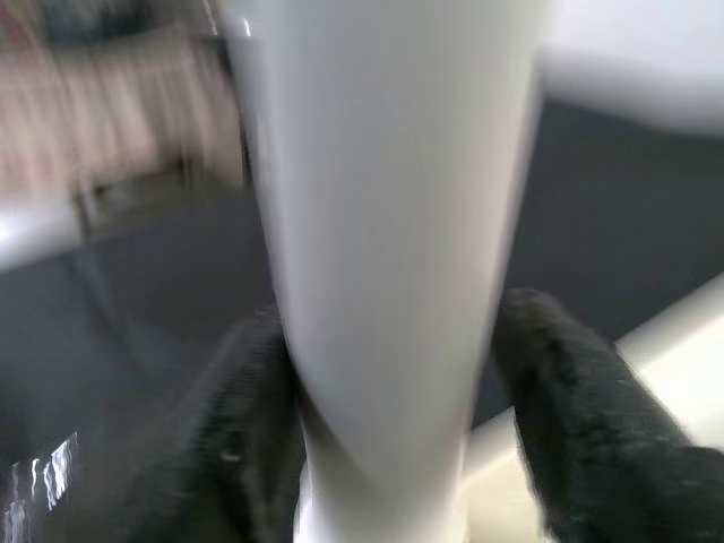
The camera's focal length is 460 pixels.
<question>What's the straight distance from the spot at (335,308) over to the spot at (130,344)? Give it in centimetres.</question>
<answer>24</answer>
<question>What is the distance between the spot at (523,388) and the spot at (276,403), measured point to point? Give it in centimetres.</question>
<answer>4</answer>
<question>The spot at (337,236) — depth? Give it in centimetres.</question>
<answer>6</answer>
